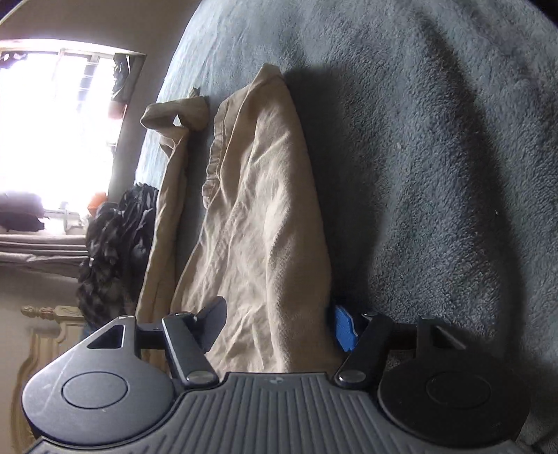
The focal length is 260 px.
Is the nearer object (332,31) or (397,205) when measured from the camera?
(397,205)

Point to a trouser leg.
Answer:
[258, 223]

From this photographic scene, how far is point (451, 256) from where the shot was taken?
0.09 m

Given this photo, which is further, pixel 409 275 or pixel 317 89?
pixel 317 89

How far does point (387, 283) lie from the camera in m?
0.12

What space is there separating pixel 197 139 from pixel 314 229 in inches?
11.69

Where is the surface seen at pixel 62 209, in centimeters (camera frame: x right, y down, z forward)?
(-228.5, -32.7, 203.3)

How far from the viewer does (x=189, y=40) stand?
0.57 m

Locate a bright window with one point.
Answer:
(52, 122)

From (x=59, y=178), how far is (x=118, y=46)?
1.56 m

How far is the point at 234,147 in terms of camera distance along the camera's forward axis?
0.642ft

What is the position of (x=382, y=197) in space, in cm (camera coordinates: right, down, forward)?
(5.2, -2.2, 12.1)

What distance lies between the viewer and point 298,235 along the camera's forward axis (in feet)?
0.42

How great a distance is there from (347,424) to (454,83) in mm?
138

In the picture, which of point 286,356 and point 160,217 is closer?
point 286,356

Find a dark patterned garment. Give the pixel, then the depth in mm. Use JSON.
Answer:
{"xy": [115, 244], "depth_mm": 578}

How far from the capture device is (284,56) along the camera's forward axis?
19.2 cm

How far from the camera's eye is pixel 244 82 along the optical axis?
24.9 centimetres

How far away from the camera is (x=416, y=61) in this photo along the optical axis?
3.90 inches

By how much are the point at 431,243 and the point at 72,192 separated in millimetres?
2952
